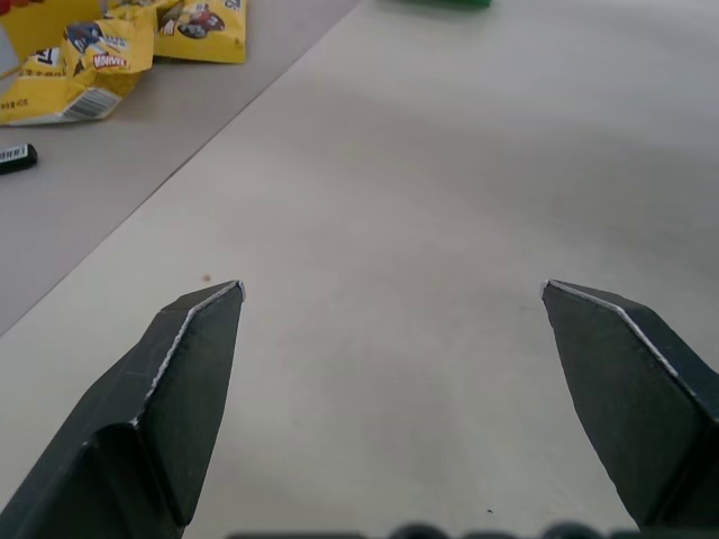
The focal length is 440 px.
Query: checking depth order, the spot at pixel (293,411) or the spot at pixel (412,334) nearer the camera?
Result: the spot at pixel (293,411)
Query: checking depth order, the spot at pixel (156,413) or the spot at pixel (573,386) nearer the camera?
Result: the spot at pixel (156,413)
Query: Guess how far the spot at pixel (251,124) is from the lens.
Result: 0.274 meters
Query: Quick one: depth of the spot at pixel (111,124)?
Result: 0.270 meters
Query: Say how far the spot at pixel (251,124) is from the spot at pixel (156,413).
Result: 0.243 meters
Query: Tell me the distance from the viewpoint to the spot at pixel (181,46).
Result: 0.301 meters
